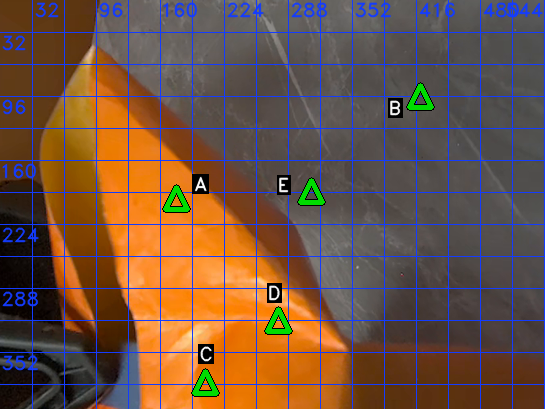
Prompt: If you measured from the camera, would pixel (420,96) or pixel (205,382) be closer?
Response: Pixel (205,382)

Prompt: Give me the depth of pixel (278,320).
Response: About 3.7 in

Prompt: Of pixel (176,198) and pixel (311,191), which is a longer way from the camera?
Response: Pixel (311,191)

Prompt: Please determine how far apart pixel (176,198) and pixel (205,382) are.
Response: About 1.3 in

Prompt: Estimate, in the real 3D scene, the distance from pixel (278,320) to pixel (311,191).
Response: About 8.2 in

